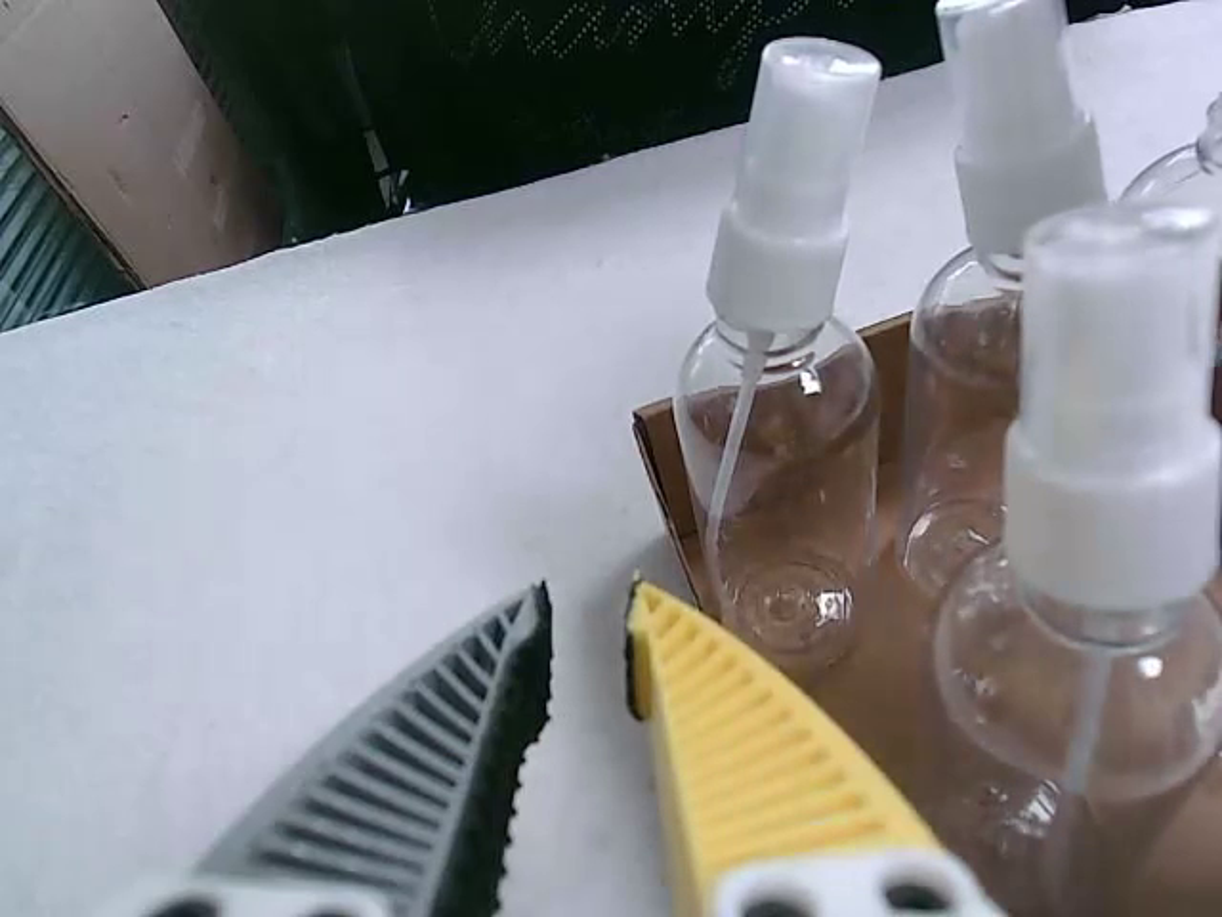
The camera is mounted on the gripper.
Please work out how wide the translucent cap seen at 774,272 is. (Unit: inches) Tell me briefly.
Around 0.7 in across.
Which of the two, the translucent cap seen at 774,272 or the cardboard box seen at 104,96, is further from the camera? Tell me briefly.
The cardboard box, by depth.
